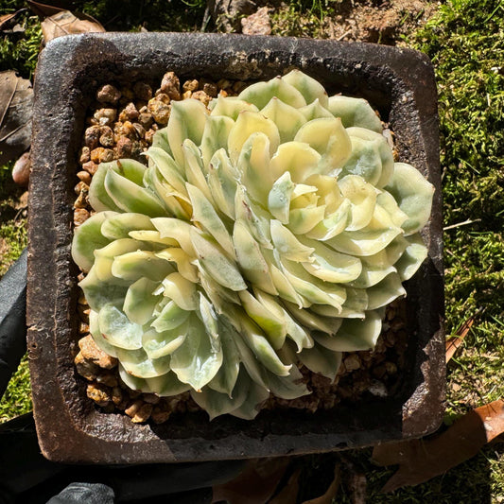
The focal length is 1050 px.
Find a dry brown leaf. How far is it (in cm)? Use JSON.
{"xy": [67, 26], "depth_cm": 39.2}
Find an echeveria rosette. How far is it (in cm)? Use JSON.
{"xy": [249, 244], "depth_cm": 25.3}
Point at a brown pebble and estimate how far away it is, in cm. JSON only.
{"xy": [95, 354], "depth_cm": 29.8}
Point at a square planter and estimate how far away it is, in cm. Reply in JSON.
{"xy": [58, 268], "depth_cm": 29.5}
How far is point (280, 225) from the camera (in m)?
0.258
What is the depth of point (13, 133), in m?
0.399
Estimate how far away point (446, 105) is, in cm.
39.4
